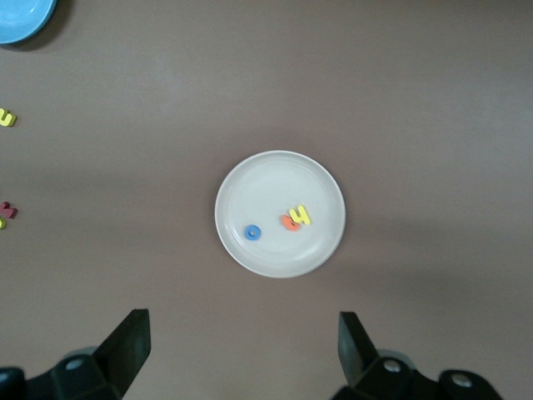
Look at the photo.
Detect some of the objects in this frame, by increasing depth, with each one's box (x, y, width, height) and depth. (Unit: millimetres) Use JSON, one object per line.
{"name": "yellow plastic letter", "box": [290, 205, 21, 20], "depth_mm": 504}
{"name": "orange plastic letter", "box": [281, 215, 20, 16], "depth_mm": 509}
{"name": "white plate", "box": [215, 151, 131, 127], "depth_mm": 510}
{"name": "yellow plastic letter", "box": [0, 108, 17, 19], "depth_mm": 518}

